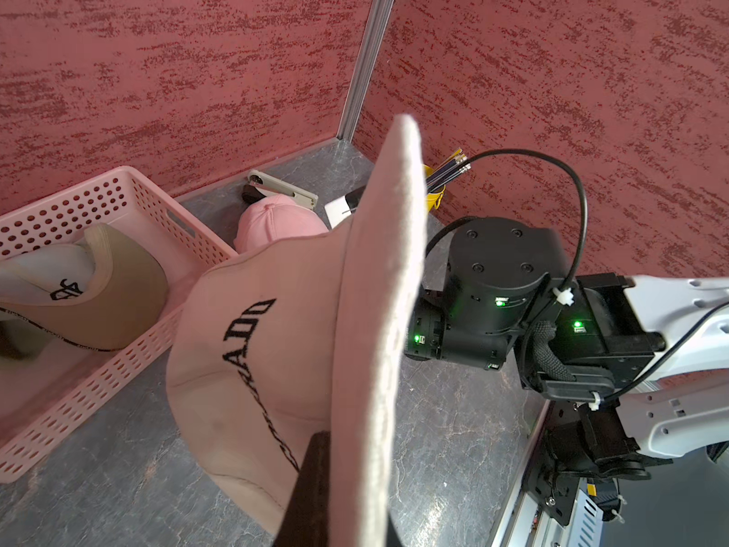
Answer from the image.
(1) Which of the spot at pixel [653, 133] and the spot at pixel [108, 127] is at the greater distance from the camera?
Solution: The spot at pixel [653, 133] is more distant.
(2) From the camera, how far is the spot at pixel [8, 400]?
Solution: Depth: 32.0 cm.
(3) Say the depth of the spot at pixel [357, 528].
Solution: Roughly 6.0 cm from the viewpoint.
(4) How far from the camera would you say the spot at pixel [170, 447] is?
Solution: Estimated at 35.6 cm.
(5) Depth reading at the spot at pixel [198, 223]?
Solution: That's 44.6 cm.
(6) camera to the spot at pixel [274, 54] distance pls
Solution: Estimated at 55.7 cm.
